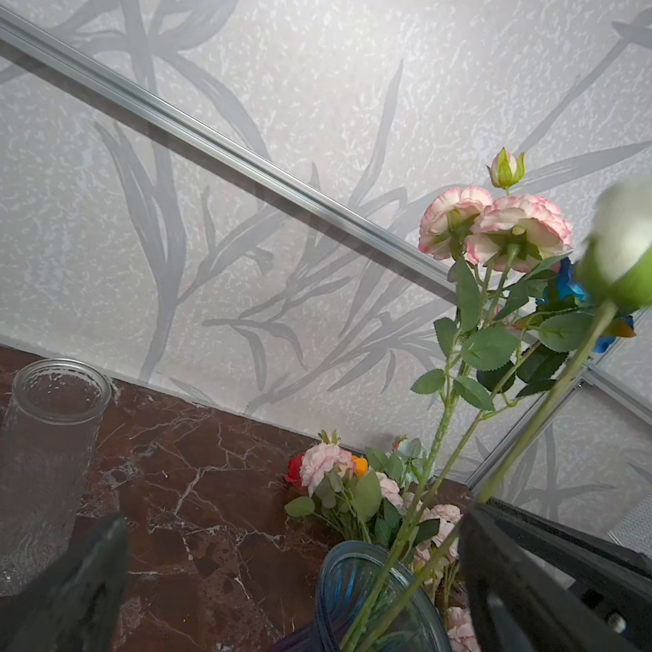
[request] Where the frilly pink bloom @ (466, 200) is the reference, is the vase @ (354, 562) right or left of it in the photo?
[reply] left
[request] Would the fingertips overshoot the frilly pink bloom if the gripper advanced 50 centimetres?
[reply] yep
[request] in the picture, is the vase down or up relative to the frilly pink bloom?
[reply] down
